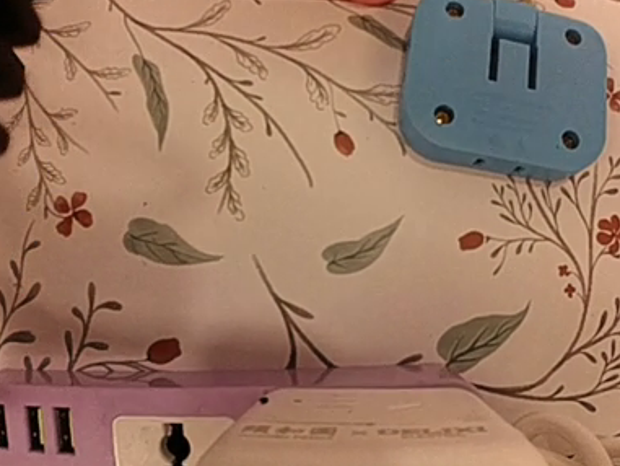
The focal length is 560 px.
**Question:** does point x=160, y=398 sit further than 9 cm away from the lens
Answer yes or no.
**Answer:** Yes.

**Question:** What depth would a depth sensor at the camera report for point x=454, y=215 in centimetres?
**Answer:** 16.7

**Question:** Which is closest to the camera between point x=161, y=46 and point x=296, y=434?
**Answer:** point x=296, y=434

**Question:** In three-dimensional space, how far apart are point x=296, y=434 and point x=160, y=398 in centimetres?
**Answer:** 6.5

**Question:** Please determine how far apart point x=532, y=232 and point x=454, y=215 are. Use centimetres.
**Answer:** 2.6

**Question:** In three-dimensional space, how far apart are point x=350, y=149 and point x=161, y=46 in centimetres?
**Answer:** 7.4

